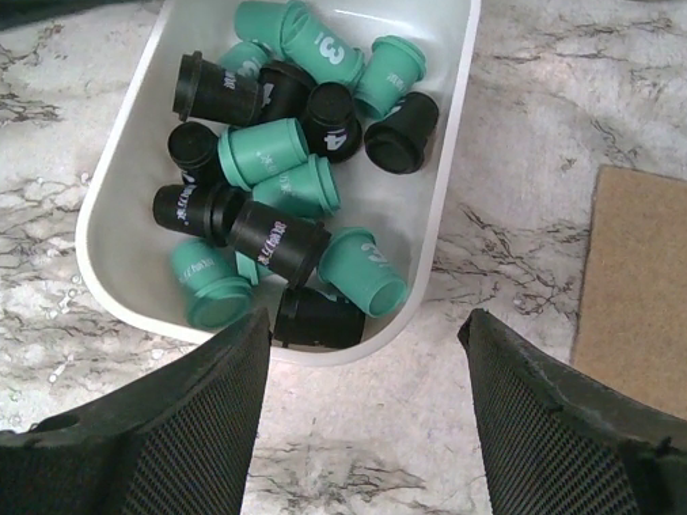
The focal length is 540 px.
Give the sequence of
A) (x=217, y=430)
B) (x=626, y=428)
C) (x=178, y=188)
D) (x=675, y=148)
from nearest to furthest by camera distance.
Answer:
(x=626, y=428) < (x=217, y=430) < (x=178, y=188) < (x=675, y=148)

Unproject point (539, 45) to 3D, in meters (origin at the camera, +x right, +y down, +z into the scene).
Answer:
(0.129, -0.140, 0.343)

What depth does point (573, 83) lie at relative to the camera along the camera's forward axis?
0.333 m

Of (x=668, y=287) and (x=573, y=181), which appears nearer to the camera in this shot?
(x=668, y=287)

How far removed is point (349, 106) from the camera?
0.286 m

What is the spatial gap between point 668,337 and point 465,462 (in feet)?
0.423

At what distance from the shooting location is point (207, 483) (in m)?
0.094

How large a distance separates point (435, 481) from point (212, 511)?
0.648 ft

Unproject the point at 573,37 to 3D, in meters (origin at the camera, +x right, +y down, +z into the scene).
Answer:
(0.153, -0.146, 0.344)

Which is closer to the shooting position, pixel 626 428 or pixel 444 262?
pixel 626 428

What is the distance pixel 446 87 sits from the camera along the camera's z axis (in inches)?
12.94

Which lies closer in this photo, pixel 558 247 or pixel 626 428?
pixel 626 428

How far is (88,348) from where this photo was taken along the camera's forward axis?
0.299 metres

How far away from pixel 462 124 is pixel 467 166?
29 millimetres

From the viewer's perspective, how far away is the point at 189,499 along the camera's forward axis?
8.5cm

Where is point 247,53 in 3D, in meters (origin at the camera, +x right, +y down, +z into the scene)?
(-0.056, -0.120, 0.318)

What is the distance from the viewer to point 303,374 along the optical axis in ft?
0.946

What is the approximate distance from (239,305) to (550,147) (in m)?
0.207

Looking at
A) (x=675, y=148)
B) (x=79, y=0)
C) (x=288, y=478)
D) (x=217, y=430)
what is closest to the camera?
(x=217, y=430)

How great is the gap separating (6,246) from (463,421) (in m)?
0.279

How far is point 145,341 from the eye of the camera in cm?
29.9

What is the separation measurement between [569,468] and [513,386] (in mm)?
28

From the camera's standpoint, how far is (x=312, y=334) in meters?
0.265
